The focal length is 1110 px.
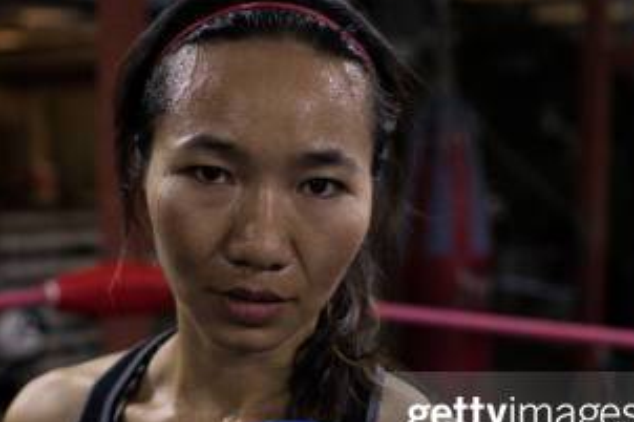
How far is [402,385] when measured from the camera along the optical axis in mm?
1088

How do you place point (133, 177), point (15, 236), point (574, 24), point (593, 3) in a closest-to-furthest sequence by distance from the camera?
point (133, 177) < point (593, 3) < point (15, 236) < point (574, 24)

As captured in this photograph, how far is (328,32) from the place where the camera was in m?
0.95

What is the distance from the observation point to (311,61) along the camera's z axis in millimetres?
922

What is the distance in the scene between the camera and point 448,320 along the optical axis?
6.97 ft

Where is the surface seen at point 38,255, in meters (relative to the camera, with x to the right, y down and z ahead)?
(-1.63, 0.26, 6.40)

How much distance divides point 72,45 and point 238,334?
4552 millimetres

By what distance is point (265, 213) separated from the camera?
2.90 feet

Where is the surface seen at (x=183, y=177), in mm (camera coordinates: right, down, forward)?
(-110, -28, 912)

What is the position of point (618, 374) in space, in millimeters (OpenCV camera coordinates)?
(418, 228, 1545)

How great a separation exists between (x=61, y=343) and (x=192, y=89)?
18.7 ft

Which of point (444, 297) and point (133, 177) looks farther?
point (444, 297)

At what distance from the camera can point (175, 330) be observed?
1.20m

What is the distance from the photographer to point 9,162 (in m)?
5.86

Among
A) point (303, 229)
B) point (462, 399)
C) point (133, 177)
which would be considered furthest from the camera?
point (462, 399)

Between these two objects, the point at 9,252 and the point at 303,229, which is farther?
the point at 9,252

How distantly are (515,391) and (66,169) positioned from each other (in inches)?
206

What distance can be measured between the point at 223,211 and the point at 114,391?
0.33m

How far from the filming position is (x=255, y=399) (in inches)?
41.9

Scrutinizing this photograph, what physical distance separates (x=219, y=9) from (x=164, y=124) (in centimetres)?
11

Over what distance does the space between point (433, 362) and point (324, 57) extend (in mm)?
3921

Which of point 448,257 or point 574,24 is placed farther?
point 574,24

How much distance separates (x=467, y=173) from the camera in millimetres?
4734
